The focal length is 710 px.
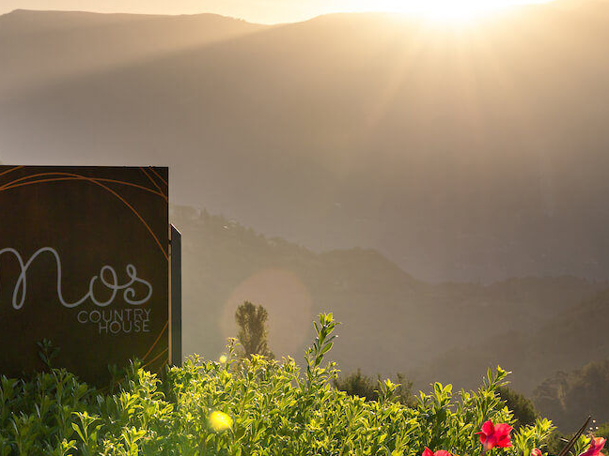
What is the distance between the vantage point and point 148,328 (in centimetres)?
416

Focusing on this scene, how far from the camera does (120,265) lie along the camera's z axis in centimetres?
411

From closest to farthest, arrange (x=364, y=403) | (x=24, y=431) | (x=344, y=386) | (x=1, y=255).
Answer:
(x=24, y=431) → (x=364, y=403) → (x=1, y=255) → (x=344, y=386)

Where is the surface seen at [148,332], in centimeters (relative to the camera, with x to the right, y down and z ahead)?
(-91, 61, 416)

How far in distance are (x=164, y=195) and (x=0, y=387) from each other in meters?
1.37

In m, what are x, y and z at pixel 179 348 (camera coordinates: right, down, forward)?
(-0.78, 0.76, 4.46)

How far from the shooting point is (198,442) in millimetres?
2690

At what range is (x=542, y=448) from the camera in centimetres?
328

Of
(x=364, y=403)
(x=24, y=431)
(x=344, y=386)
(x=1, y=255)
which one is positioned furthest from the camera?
(x=344, y=386)

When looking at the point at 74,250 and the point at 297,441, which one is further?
the point at 74,250

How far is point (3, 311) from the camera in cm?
393

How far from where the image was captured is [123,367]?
4033 millimetres

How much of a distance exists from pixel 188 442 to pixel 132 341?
5.41 ft

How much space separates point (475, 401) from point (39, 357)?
7.89 feet

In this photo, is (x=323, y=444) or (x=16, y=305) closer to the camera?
(x=323, y=444)

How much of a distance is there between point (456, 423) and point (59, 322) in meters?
2.27

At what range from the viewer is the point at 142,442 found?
2792mm

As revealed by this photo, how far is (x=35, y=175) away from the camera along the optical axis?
3.99m

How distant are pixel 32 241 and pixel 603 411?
239 ft

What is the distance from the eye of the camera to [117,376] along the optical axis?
3997 millimetres

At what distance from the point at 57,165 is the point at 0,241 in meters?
0.56

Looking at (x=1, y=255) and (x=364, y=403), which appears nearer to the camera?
(x=364, y=403)

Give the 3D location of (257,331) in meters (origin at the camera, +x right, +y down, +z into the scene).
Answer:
(-1.59, 3.54, 24.30)
